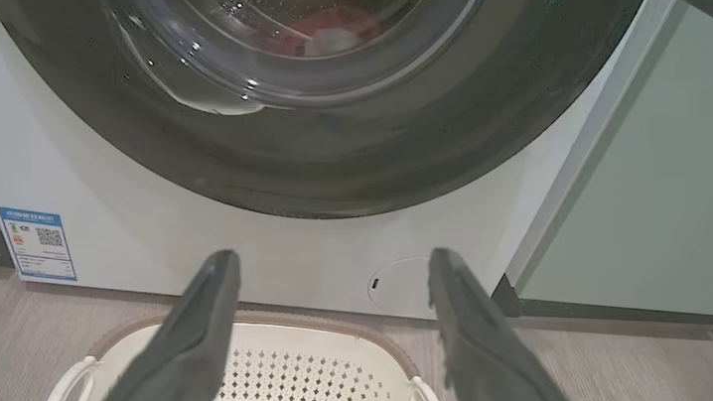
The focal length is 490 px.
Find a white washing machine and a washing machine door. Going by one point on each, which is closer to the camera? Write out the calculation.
White washing machine: pixel (133, 229), depth ≈ 56.4 cm
Washing machine door: pixel (353, 162), depth ≈ 46.1 cm
Compare the depths: 46.1 < 56.4
Closer to the camera: washing machine door
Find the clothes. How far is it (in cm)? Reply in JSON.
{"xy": [312, 28], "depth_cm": 43.6}
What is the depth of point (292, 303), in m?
0.652
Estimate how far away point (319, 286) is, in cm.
63.0
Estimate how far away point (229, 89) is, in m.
0.444
